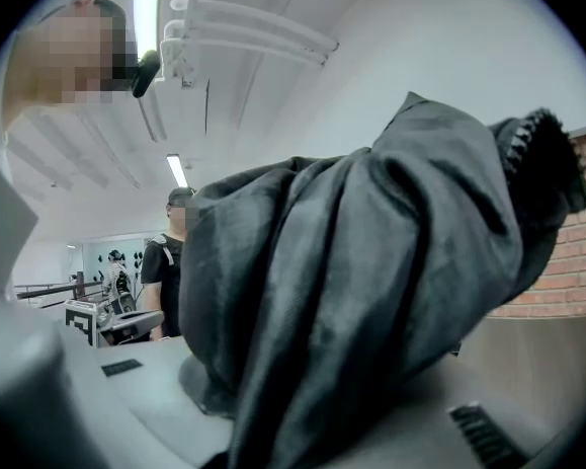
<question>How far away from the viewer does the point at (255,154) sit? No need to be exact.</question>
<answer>As far as I can tell, the point at (255,154) is 2.8 meters from the camera.</answer>
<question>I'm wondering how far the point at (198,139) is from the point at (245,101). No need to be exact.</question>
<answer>Measured in 3D, the distance from the point at (245,101) to the point at (198,139) is 0.8 meters.</answer>
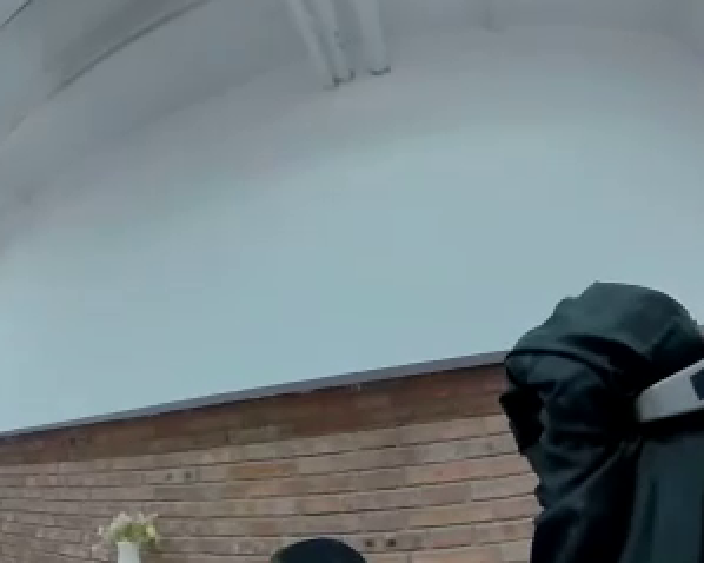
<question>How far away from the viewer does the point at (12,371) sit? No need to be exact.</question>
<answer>As far as I can tell, the point at (12,371) is 1.3 meters from the camera.</answer>
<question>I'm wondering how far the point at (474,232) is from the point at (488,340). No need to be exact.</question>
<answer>Measured in 3D, the distance from the point at (488,340) to the point at (474,232) is 0.4 meters.</answer>
